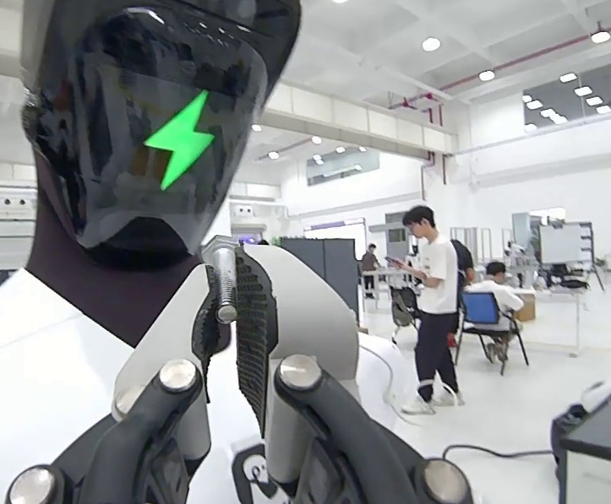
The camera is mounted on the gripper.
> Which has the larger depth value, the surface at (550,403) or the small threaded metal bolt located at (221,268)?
The surface at (550,403).
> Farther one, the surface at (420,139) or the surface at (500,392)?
The surface at (420,139).
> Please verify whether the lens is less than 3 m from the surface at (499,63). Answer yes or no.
No.
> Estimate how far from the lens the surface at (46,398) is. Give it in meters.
~0.21 m.
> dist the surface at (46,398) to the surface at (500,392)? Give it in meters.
~3.76 m.
